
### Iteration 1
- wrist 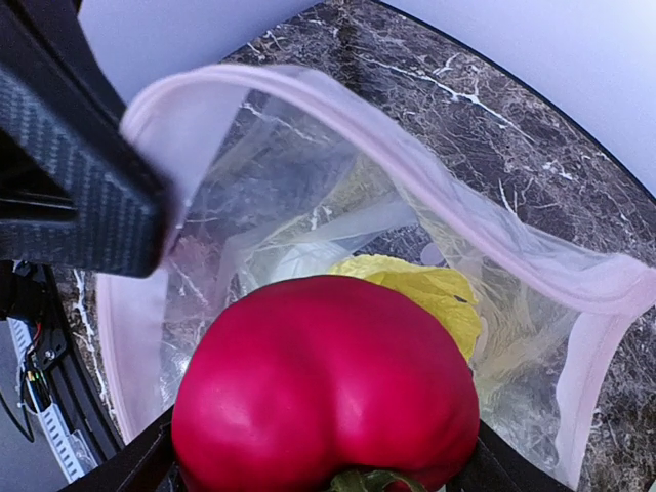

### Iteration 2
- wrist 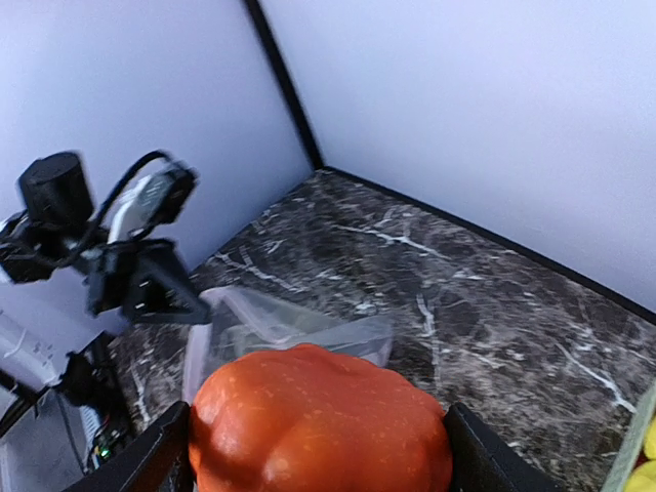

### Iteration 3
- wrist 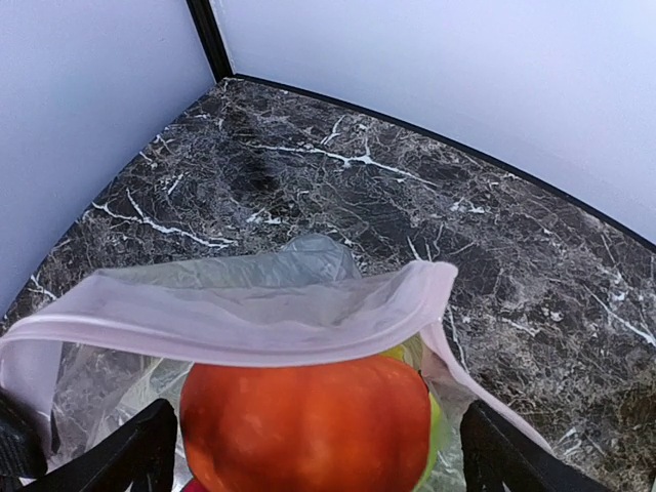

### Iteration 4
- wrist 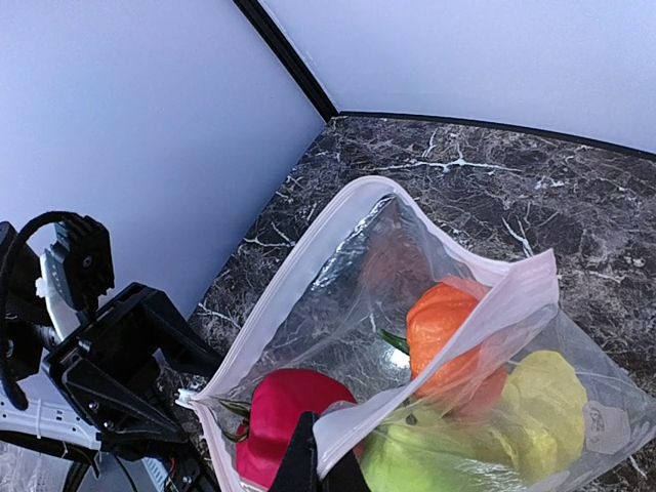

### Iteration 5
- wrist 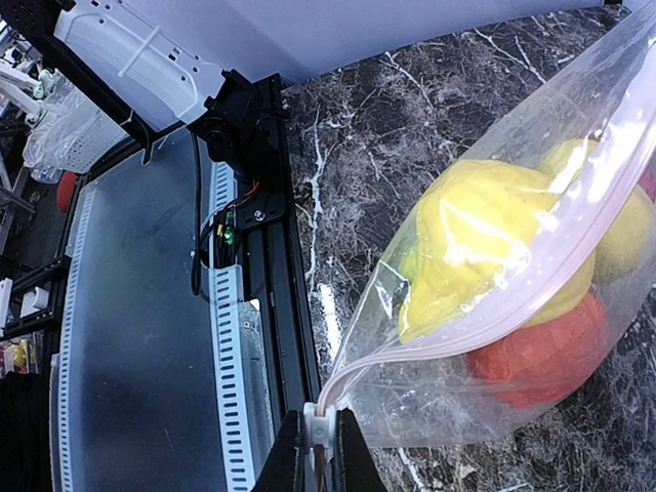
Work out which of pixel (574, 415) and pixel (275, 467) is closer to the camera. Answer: Pixel (275, 467).
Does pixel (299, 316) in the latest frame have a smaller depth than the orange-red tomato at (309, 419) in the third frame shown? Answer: Nope.
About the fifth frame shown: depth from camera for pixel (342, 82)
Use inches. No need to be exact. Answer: 20 inches.
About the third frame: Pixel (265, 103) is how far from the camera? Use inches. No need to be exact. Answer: 22 inches.
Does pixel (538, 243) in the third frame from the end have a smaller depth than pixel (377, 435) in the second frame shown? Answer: Nope.
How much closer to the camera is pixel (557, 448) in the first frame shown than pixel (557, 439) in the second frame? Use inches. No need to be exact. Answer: 3 inches.
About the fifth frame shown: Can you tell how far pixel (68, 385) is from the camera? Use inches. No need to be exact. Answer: 18 inches.
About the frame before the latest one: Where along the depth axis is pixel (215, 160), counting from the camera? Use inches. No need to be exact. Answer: 26 inches.
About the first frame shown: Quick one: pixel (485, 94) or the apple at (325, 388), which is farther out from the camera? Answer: Pixel (485, 94).
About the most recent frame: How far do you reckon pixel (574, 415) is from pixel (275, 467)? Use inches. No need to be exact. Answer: 13 inches.
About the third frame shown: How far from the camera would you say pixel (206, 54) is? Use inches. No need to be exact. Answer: 24 inches.
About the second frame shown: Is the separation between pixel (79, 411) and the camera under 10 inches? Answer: Nope.
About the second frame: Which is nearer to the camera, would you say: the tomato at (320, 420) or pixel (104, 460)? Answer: The tomato at (320, 420).
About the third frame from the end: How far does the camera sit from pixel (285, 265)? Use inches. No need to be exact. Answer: 15 inches.
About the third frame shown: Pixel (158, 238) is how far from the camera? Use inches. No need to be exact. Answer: 17 inches.
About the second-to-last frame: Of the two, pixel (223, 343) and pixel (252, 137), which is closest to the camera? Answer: Pixel (223, 343).
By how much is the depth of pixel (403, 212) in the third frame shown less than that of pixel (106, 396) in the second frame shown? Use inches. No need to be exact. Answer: 7 inches.
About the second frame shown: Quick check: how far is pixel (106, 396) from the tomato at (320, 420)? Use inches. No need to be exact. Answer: 29 inches.
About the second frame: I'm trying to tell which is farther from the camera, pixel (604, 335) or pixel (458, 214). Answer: Pixel (458, 214).
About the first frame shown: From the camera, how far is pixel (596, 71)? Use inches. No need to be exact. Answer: 12 inches.
